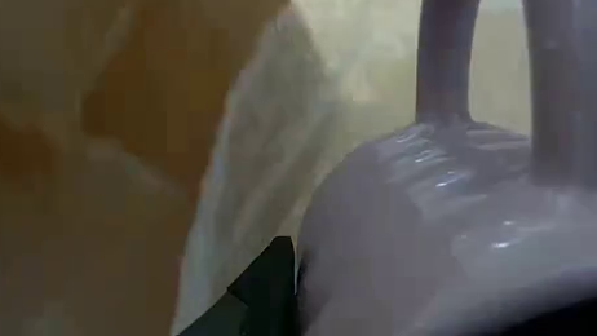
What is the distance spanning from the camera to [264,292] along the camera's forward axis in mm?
73

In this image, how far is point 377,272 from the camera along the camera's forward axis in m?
0.066

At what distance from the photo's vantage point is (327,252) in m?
0.082

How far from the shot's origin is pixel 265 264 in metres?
0.086

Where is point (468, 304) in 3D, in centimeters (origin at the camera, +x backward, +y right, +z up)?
(-5.3, 2.1, -1.7)

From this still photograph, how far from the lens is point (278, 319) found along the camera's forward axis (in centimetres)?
6.4

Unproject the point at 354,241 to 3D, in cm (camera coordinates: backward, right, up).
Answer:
(-7.7, 1.0, -1.3)

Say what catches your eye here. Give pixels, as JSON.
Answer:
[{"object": "mug", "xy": [464, 256]}]

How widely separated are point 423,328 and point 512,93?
0.635 ft

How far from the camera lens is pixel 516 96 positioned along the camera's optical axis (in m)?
0.215

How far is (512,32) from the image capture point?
225 mm

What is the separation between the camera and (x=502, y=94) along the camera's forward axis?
216mm
